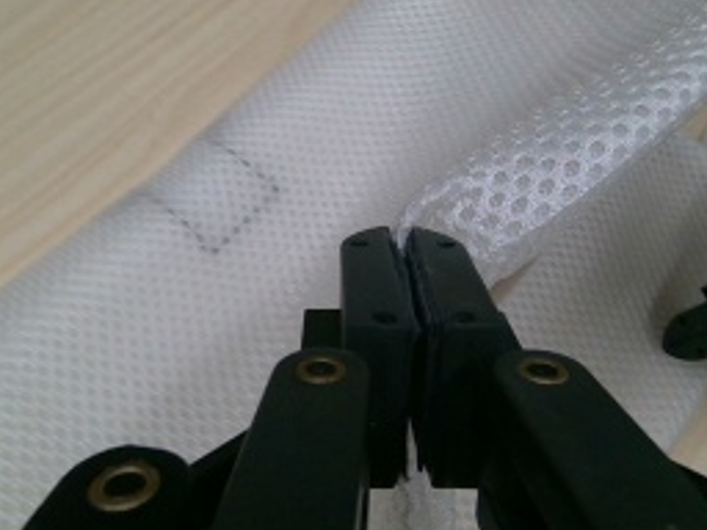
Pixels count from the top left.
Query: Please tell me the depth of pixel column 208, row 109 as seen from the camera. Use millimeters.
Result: about 230 mm
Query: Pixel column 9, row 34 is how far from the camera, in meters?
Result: about 0.236 m
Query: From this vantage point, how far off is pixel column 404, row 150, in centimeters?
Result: about 23.1 cm
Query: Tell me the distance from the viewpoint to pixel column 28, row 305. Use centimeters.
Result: about 19.1 cm
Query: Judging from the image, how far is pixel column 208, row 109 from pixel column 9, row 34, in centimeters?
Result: about 8.5 cm
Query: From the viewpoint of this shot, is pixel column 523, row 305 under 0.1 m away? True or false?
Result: false
